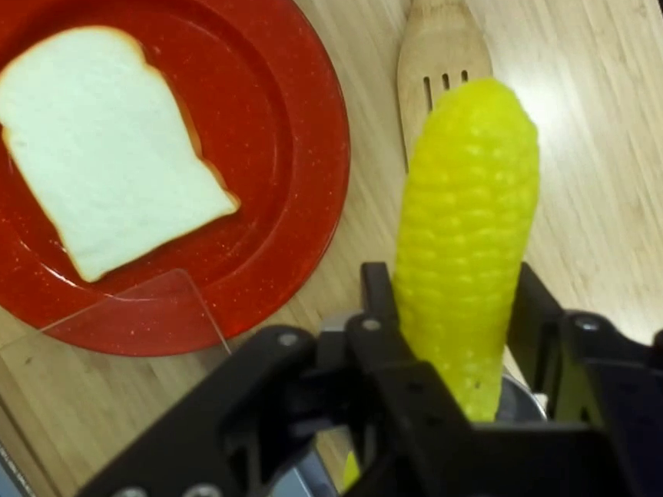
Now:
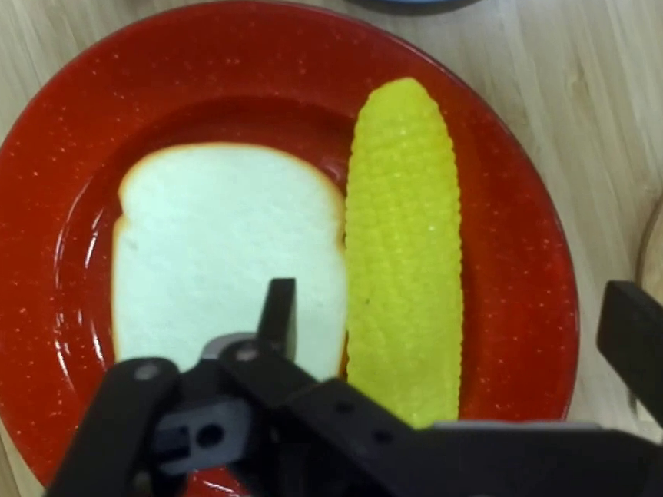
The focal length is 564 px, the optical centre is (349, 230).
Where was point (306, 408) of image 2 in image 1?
on the gripper
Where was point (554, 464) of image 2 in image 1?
on the gripper
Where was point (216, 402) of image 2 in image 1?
on the gripper
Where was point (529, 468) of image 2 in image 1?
on the gripper
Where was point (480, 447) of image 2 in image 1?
on the gripper
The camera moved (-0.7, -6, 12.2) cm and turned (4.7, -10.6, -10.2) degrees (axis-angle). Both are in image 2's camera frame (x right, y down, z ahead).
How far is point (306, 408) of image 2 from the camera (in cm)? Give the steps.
Match in image 1: it moves with the camera, so can't triangulate
Depth: about 9.1 cm
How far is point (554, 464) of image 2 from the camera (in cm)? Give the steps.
Match in image 1: it moves with the camera, so can't triangulate
Depth: about 8.8 cm
